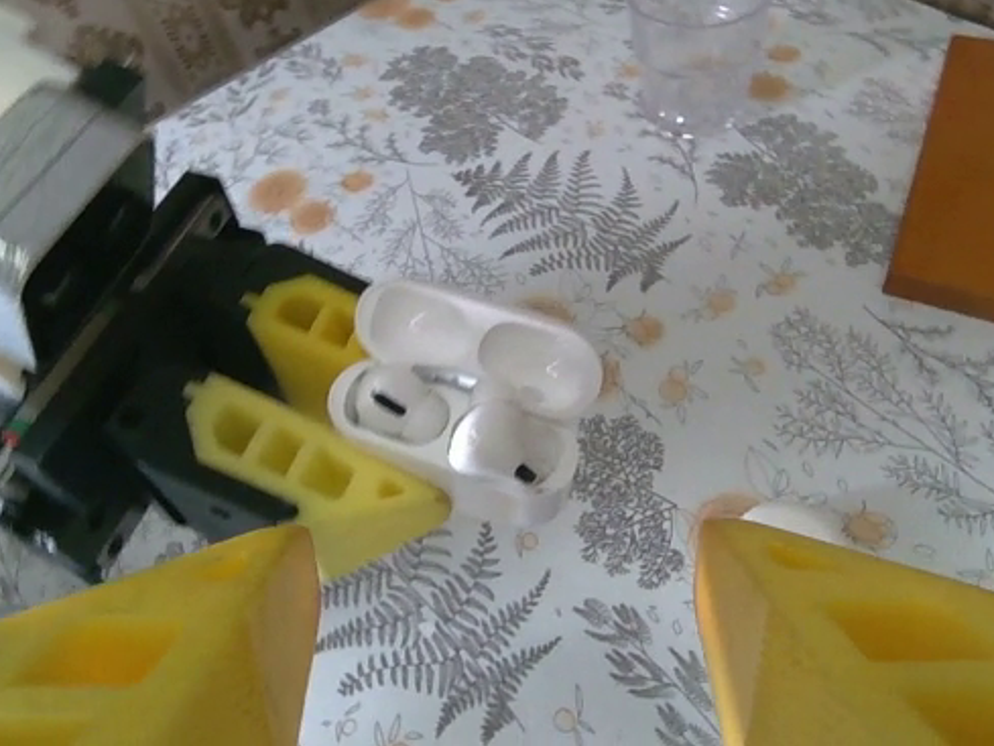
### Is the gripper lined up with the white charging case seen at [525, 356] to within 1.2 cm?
No.

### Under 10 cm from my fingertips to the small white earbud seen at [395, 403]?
Yes.

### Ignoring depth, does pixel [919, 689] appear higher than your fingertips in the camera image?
No.

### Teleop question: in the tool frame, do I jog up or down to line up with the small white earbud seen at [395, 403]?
Down.

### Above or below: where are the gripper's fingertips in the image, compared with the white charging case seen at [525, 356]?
Below.

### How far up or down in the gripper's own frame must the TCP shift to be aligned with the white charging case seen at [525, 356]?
2.5 cm down.

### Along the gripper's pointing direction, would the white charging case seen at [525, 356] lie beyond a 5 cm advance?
Yes.

